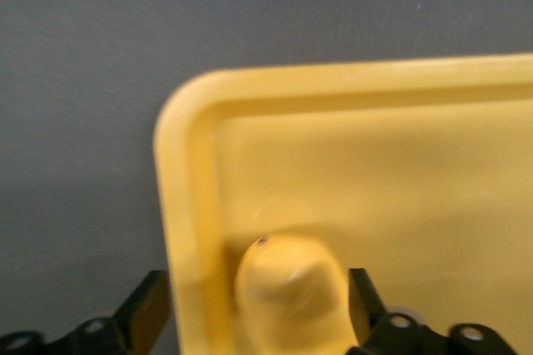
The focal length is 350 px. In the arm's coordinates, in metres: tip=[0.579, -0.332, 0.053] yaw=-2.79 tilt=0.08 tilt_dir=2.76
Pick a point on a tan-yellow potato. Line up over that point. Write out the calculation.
Tan-yellow potato: at (292, 294)
Where the gripper would land: (259, 279)
Error right in the image ≈ 0.017 m
Error up in the image ≈ -0.007 m
Image right, in the arm's axes = (cos(yaw), sin(yaw)) = (cos(-2.79), sin(-2.79)) = (-0.939, -0.344)
Image up, in the arm's axes = (-sin(yaw), cos(yaw)) = (0.344, -0.939)
Move = error right × image right + error up × image up = 0.017 × (-0.939, -0.344) + (-0.007) × (0.344, -0.939) = (-0.018, 0.001) m
New position = tip + move = (0.579, -0.332) + (-0.018, 0.001) = (0.561, -0.331) m
Distance to move = √((-0.018)² + 0.001²) = 0.018 m
Lined up to begin with (within 0.02 m)? 0.018 < 0.02, so yes
